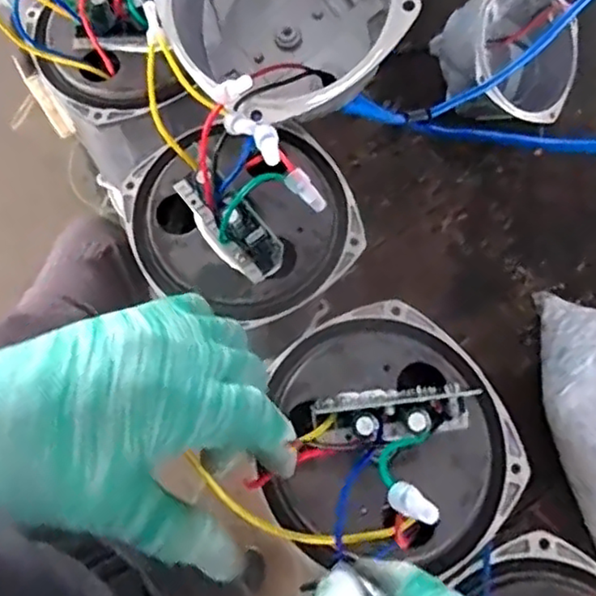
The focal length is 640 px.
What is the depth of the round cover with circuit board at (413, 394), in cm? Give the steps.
Endpoints: (396, 301), (396, 556)
Actual size ≈ 13.0 cm
Size in the image = 556 − 301 = 255 px
Depth = focal length × actual size ÷ size in the image = 640 × 13.0 ÷ 255 = 32.6 cm
